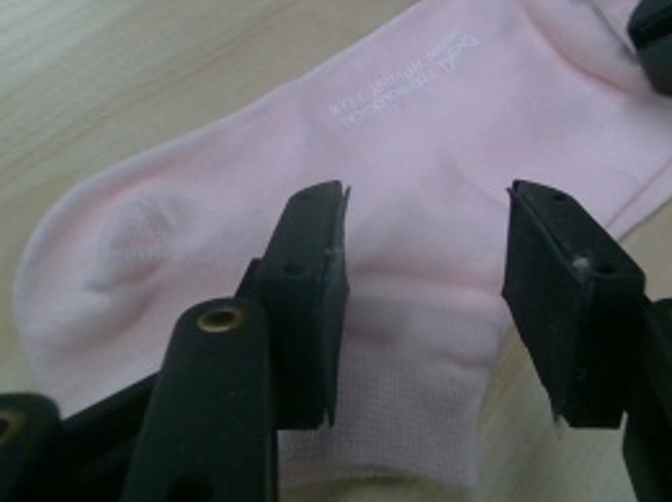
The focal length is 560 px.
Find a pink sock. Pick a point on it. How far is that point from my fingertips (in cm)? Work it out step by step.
Where the fingertips would meet: pixel (421, 230), depth ≈ 11.4 cm
Pink sock: pixel (487, 93), depth ≈ 14.9 cm
Forward = object depth - fingertip depth = 14.9 - 11.4 = 3.5 cm
Right of the fingertips ≈ 2.1 cm
Down from the fingertips ≈ -3.4 cm
Total distance = √(forward² + right² + down²) = √(3.5² + 2.1² + (-3.4)²) = 5.3 cm
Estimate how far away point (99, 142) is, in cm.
14.1
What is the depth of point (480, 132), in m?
0.142
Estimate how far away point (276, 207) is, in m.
0.119
